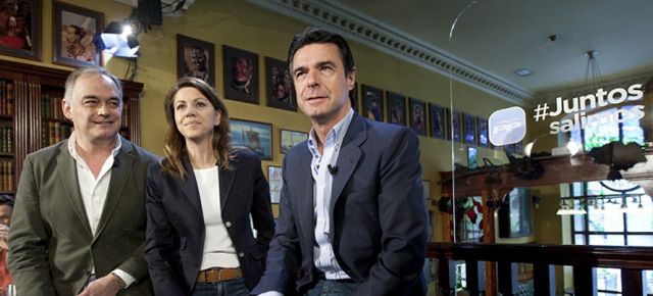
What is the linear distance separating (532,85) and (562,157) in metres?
0.41

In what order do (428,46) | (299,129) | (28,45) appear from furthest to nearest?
1. (428,46)
2. (299,129)
3. (28,45)

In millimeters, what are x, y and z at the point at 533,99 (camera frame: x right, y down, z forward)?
(972, -228, 2211)

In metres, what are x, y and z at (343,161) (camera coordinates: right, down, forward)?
(0.05, 0.04, 1.43)

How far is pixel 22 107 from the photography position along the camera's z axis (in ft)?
12.4

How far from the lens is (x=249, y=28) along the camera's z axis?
568cm

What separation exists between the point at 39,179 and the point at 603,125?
7.70 ft

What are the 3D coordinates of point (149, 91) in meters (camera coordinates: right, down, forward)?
(-1.76, -0.56, 4.68)

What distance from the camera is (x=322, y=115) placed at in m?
1.47

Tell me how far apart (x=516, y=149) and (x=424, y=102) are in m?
6.24

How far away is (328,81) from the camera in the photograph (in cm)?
146

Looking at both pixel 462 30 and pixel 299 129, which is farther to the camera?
pixel 299 129

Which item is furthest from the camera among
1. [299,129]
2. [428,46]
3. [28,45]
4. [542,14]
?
[428,46]

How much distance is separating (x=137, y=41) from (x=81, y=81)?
2.44 meters

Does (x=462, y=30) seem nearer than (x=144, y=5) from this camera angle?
Yes

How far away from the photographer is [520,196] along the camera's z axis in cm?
223

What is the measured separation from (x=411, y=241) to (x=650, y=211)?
43.2 inches

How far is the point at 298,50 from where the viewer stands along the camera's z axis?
1.52 m

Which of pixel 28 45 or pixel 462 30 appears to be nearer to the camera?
pixel 462 30

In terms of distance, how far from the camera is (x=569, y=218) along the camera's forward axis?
2039 millimetres

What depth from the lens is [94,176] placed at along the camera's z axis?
203 cm

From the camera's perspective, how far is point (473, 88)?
2652mm

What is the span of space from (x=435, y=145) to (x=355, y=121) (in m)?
7.20
